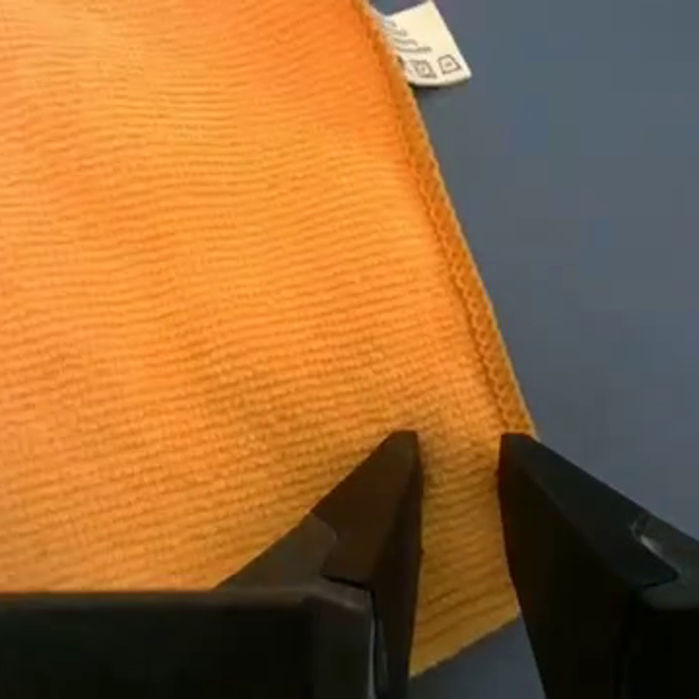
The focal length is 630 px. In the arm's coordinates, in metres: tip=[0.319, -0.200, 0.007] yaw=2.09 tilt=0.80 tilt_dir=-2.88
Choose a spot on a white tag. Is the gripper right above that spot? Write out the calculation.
White tag: pixel (433, 66)
Where the gripper would land: (449, 469)
Error right in the picture ≈ -0.003 m
Error up in the picture ≈ 0.089 m
Picture right, in the arm's axes = (cos(yaw), sin(yaw)) = (cos(2.09), sin(2.09)) = (-0.496, 0.868)
Picture up, in the arm's axes = (-sin(yaw), cos(yaw)) = (-0.868, -0.496)
Move = error right × picture right + error up × picture up = -0.003 × (-0.496, 0.868) + 0.089 × (-0.868, -0.496) = (-0.076, -0.047) m
Target = tip + move = (0.319, -0.200) + (-0.076, -0.047) = (0.243, -0.247) m
Length of the move = √((-0.076)² + (-0.047)²) = 0.089 m
Lined up (within 0.02 m)? 0.089 ≥ 0.02, so no
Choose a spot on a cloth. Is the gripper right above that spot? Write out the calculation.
Cloth: pixel (127, 292)
Where the gripper would land: (449, 469)
Error right in the picture ≈ -0.059 m
Error up in the picture ≈ 0.028 m
Picture right, in the arm's axes = (cos(yaw), sin(yaw)) = (cos(2.09), sin(2.09)) = (-0.496, 0.868)
Picture up, in the arm's axes = (-sin(yaw), cos(yaw)) = (-0.868, -0.496)
Move = error right × picture right + error up × picture up = -0.059 × (-0.496, 0.868) + 0.028 × (-0.868, -0.496) = (0.005, -0.065) m
Target = tip + move = (0.319, -0.200) + (0.005, -0.065) = (0.324, -0.265) m
Length of the move = √(0.005² + (-0.065)²) = 0.065 m
Lined up (within 0.02 m)? 0.065 ≥ 0.02, so no
